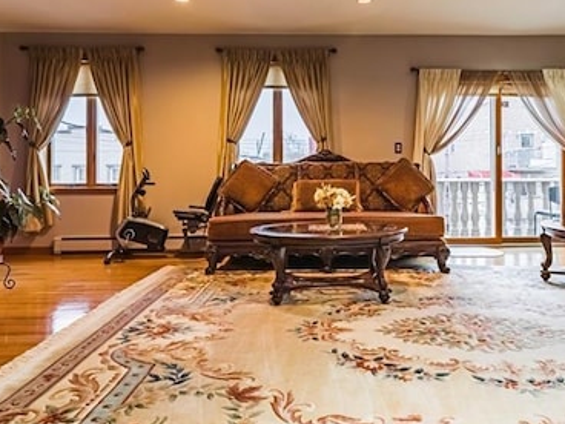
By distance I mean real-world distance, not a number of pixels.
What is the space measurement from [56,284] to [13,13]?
294 centimetres

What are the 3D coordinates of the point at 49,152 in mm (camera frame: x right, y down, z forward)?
(-2821, -726, 6414)

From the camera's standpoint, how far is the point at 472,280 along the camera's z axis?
444 centimetres

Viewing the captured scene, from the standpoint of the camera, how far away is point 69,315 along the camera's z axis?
3.64 m

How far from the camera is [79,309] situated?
3.79 m

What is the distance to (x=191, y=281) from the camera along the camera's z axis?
456 cm

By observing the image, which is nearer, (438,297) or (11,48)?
(438,297)

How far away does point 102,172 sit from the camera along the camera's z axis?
6.46 meters

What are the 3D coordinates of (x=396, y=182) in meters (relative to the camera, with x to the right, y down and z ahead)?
(1.20, -0.32, 5.46)

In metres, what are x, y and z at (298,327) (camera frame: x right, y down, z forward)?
(0.10, 0.70, 3.20)

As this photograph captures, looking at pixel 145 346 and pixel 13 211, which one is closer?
pixel 145 346

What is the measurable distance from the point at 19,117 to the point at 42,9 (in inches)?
49.8

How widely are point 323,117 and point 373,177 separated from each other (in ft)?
3.82

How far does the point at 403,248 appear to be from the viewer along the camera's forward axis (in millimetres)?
4773

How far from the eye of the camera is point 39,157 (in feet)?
20.5

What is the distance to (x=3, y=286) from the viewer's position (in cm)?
461

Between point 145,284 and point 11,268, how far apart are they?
6.28 ft

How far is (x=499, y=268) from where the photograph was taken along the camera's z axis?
4.98 meters

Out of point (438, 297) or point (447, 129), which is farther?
point (447, 129)

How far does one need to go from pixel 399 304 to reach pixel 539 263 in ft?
7.88

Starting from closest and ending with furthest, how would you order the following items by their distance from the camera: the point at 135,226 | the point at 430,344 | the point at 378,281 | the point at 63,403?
the point at 63,403, the point at 430,344, the point at 378,281, the point at 135,226

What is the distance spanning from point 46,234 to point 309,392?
5.11m

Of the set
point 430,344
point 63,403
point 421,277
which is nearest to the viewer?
point 63,403
